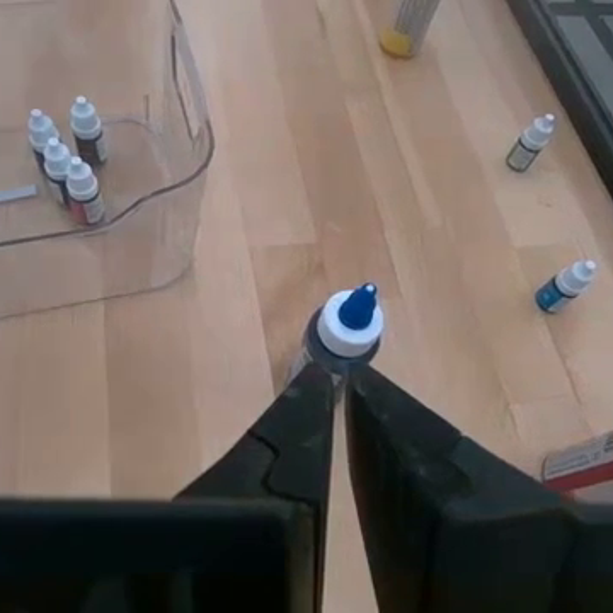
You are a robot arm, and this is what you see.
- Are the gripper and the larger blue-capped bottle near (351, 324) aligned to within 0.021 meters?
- no
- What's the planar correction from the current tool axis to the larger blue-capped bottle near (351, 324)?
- 2 centimeters to the right / 3 centimeters down
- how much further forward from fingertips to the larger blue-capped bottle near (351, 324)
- 12 centimeters
